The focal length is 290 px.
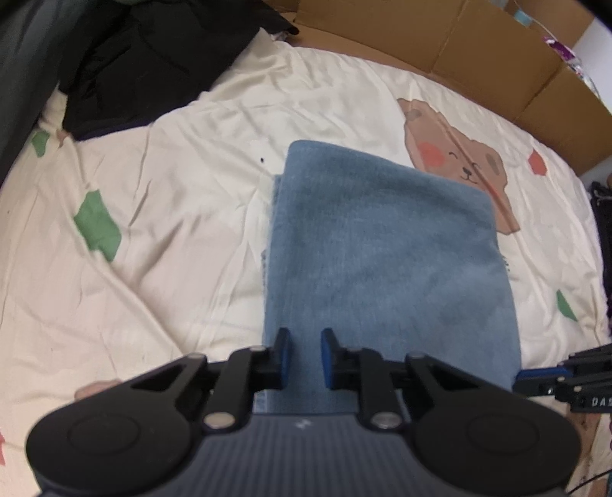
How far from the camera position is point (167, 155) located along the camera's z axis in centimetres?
24.3

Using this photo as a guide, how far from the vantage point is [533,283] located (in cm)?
27.3

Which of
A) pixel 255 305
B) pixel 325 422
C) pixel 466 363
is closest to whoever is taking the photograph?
pixel 325 422

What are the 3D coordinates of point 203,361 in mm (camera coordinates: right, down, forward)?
(-34, 37, 83)

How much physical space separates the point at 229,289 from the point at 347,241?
103 millimetres

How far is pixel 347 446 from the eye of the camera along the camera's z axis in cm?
4.8

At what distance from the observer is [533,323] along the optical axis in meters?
0.252

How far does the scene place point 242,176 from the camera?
0.250 m

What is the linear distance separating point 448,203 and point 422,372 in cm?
18.0

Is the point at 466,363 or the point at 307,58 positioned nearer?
the point at 466,363

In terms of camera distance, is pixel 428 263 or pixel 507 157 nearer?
pixel 428 263

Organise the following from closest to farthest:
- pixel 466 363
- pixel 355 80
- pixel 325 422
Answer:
pixel 325 422, pixel 466 363, pixel 355 80

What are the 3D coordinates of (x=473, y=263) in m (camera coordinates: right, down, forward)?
(0.146, 0.011, 0.215)

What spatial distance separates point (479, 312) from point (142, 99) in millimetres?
395

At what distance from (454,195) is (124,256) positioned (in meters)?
0.284

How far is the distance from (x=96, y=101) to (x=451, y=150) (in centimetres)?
45.0

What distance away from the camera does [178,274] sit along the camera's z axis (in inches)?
8.46

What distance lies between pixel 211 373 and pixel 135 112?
11.89 inches

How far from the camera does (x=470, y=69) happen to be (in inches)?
14.82

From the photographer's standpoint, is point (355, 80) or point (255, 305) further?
point (355, 80)

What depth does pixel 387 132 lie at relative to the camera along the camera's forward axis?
0.304 metres

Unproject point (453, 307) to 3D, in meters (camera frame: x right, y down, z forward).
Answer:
(0.114, 0.044, 0.193)

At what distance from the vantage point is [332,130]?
0.951 feet
